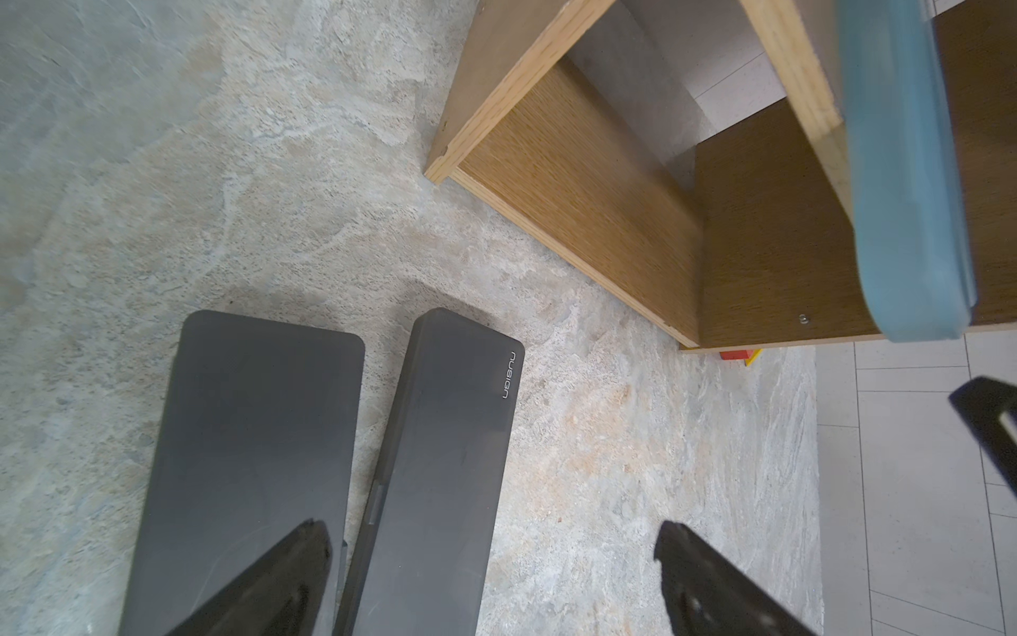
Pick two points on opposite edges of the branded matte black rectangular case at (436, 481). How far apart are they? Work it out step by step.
Real size ≈ 7.0 cm
Opposite edges: (376, 469), (499, 494)
Size in the image = √((499 - 376)² + (494 - 469)²) = 126 px
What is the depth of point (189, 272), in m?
0.153
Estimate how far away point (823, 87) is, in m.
0.124
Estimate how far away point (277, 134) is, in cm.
17.7
